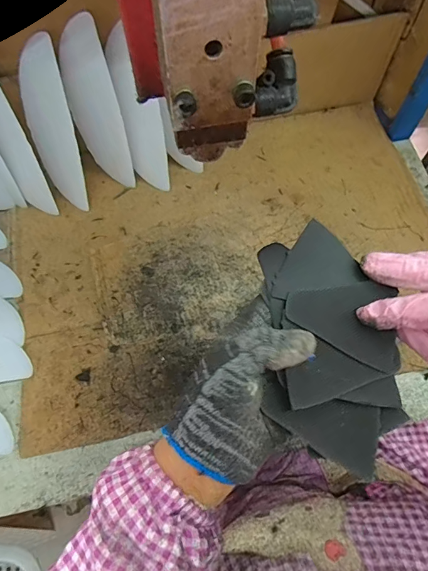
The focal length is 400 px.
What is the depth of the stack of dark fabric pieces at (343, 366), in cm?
26.2
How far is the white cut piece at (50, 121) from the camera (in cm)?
48.2
